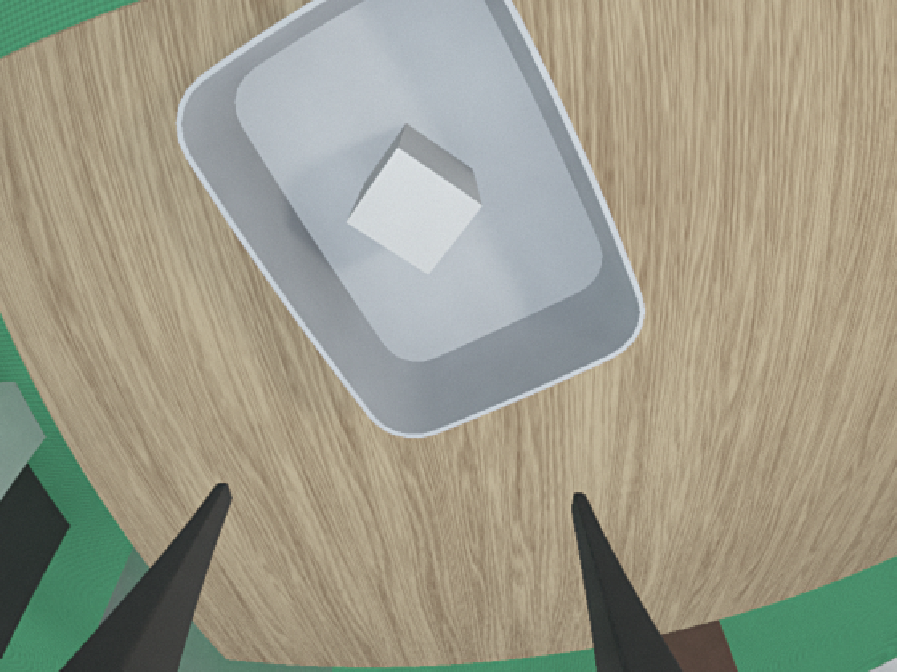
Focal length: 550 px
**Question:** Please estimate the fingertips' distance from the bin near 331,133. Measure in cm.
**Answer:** Around 24.8cm.

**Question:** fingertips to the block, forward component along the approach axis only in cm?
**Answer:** Around 16.3cm.

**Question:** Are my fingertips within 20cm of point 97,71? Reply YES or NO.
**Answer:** NO.

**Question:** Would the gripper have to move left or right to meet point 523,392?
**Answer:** Right.

